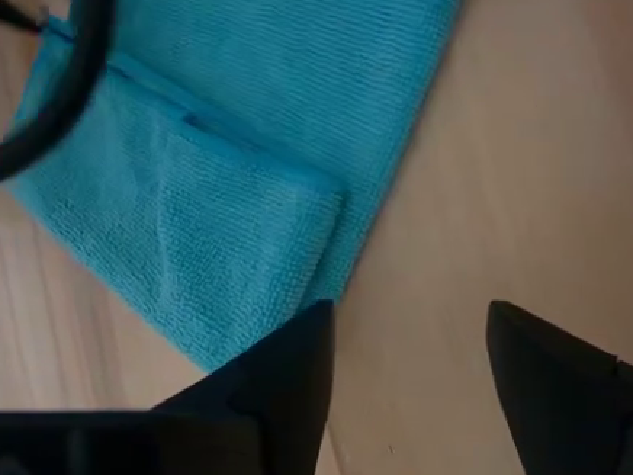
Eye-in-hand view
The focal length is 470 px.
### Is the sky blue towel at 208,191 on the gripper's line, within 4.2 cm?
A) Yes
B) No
B

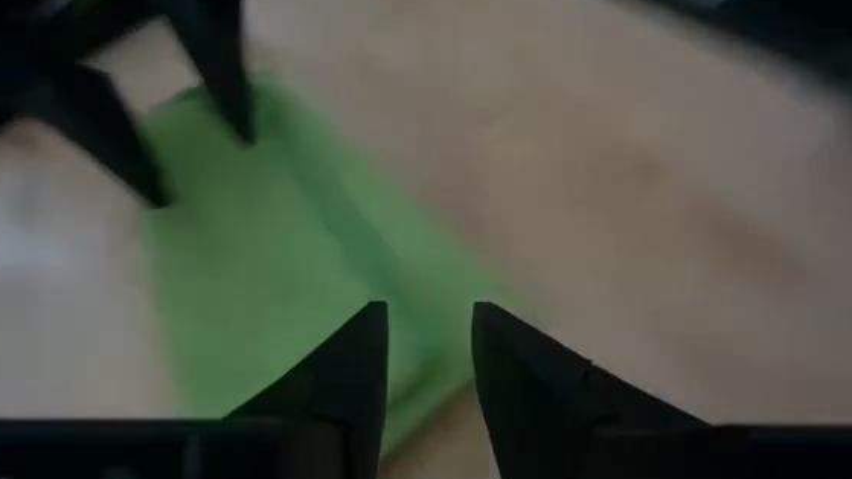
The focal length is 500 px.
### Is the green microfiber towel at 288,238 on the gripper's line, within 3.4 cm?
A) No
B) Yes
A

